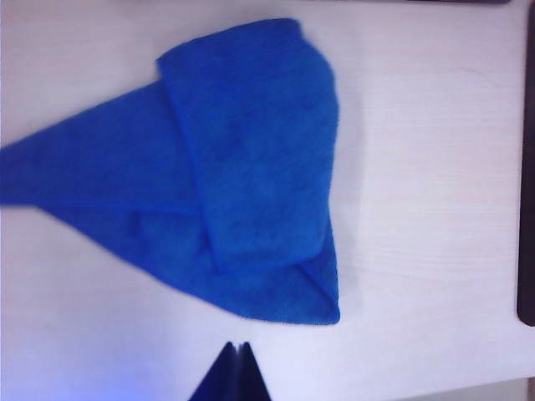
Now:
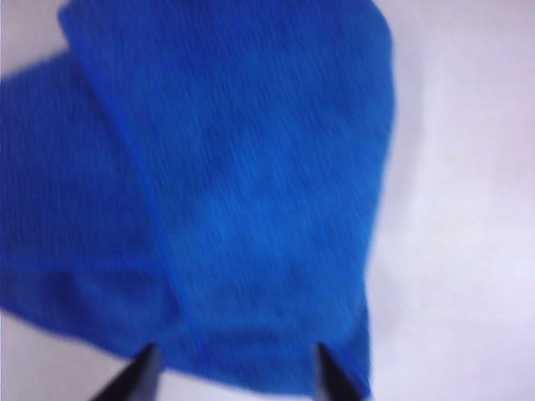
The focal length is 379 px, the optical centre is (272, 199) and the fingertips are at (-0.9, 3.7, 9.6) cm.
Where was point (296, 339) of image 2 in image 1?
[281, 256]
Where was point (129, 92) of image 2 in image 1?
[189, 103]
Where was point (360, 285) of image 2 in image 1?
[323, 219]
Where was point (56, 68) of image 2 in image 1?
[150, 90]
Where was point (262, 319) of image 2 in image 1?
[259, 243]
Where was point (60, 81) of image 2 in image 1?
[151, 97]
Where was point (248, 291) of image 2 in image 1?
[250, 223]
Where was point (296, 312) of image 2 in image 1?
[280, 237]
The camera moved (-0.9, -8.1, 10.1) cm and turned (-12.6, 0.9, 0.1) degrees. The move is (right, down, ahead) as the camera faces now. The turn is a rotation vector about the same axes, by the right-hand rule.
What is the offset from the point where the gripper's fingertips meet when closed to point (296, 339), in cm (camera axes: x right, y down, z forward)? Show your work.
Match in image 1: (281, 256)
Lens distortion: small
Corrected for the turn = (281, 256) rotated by (12.6, -0.9, -0.1) degrees = (275, 172)
Parallax in y = 172 - 339 = -167 px
Pixels from centre = 172 - 199 = -27 px
Depth = (focal length × move down - pixels from centre × move ahead) / parallax = (379 × (-8.1) - (-27) × 10.1) / (-167) = (-3069.9 - (-272.7)) / (-167) = -2797.2 / (-167) = 16.7 cm
Right of the camera = (x - centre x) × depth / focal length = (296 - 272) × 16.7 / 379 = 1.1 cm
Down from the camera = (y - centre y) × depth / focal length = (339 - 199) × 16.7 / 379 = 6.2 cm
Offset = (right, down, depth) - fingertips = (1.1, 6.2, 16.7) - (-0.9, 3.7, 9.6) = (2.0, 2.5, 7.1) cm
Is that point where the fingertips would close? no
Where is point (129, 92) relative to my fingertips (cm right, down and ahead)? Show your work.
Match in image 1: (189, 103)
Lens distortion: small
Corrected for the turn = (189, 103) rotated by (12.6, -0.9, -0.1) degrees = (175, 7)
Parallax in y = 7 - 92 = -85 px
Pixels from centre = 7 - 199 = -192 px
Depth = (focal length × move down - pixels from centre × move ahead) / parallax = (379 × (-8.1) - (-192) × 10.1) / (-85) = (-3069.9 - (-1939.2)) / (-85) = -1130.7 / (-85) = 13.3 cm
Right of the camera = (x - centre x) × depth / focal length = (129 - 272) × 13.3 / 379 = -5.0 cm
Down from the camera = (y - centre y) × depth / focal length = (92 - 199) × 13.3 / 379 = -3.8 cm
Offset = (right, down, depth) - fingertips = (-5.0, -3.8, 13.3) - (-0.9, 3.7, 9.6) = (-4.1, -7.5, 3.7) cm
Is that point where the fingertips would close? no
